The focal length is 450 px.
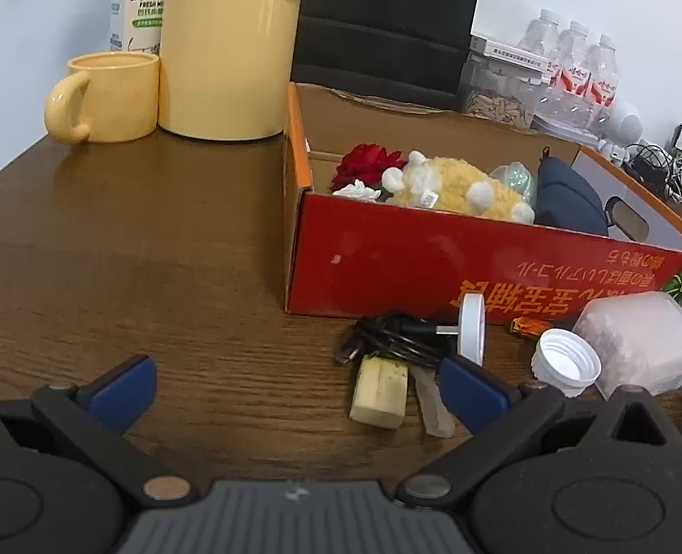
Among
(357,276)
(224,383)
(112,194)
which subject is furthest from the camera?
(112,194)

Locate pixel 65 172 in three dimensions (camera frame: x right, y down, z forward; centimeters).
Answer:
(-22.5, -8.4, 30.8)

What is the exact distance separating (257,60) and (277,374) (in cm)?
30.3

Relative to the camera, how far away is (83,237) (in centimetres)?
24.5

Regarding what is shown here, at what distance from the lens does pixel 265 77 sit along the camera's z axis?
0.386 metres

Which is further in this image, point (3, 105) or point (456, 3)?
point (3, 105)

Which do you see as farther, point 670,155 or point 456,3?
point 670,155

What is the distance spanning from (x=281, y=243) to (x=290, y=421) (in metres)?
0.134

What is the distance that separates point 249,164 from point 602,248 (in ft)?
0.938

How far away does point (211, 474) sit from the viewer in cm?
14.8

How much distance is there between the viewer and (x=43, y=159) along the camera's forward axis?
0.320 metres

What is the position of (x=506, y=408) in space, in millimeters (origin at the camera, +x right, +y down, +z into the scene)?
(41, 33, 101)

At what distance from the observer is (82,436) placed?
6.8 centimetres

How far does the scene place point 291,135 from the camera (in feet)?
0.792

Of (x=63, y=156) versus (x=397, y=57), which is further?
(x=397, y=57)

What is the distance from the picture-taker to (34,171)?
0.985 feet

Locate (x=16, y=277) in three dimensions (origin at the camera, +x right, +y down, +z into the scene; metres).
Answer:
(-0.181, 0.003, 0.202)

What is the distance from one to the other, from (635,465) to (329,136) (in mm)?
376

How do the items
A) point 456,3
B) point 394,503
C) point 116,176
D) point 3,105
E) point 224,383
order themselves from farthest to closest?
point 3,105
point 456,3
point 116,176
point 224,383
point 394,503

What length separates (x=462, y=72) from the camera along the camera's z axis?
0.529 metres

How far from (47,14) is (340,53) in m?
0.478

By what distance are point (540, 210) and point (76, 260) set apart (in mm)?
291

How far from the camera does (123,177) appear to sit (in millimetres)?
317
